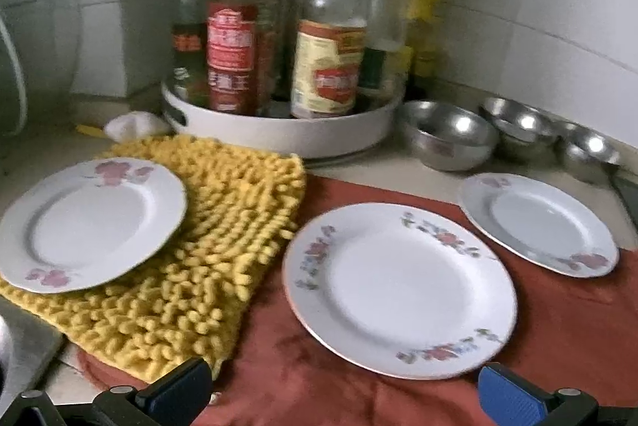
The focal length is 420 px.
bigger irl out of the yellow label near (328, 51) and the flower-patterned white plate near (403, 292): the flower-patterned white plate
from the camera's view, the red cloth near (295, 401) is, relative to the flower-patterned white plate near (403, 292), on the left.
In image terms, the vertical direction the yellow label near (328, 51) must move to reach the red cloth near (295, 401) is down.
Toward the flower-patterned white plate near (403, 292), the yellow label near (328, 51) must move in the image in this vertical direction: down.
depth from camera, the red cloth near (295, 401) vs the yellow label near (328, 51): closer
